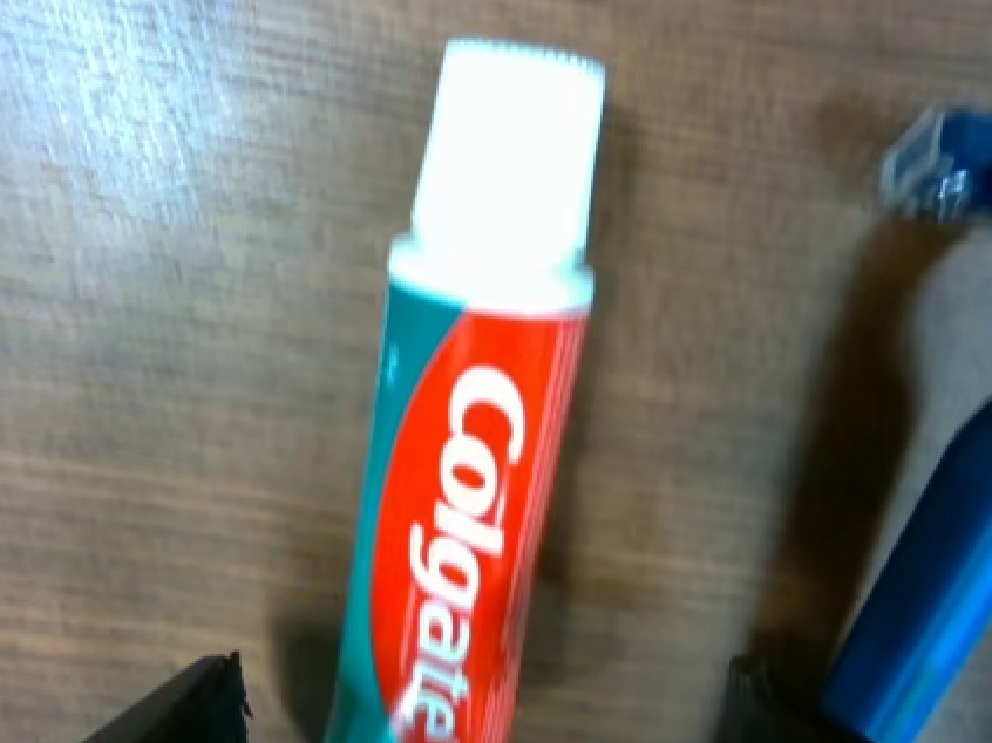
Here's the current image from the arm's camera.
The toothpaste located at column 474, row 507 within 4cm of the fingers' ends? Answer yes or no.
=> yes
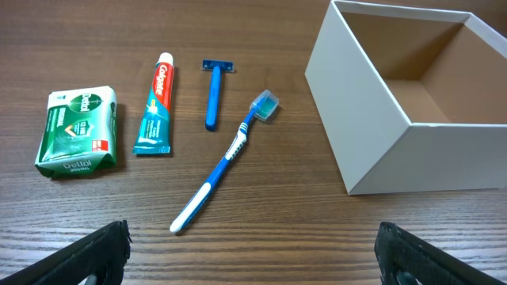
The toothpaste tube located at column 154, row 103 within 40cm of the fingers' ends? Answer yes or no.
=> yes
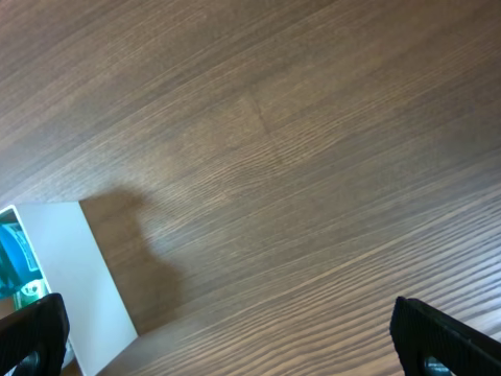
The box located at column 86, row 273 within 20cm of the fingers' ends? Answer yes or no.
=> no
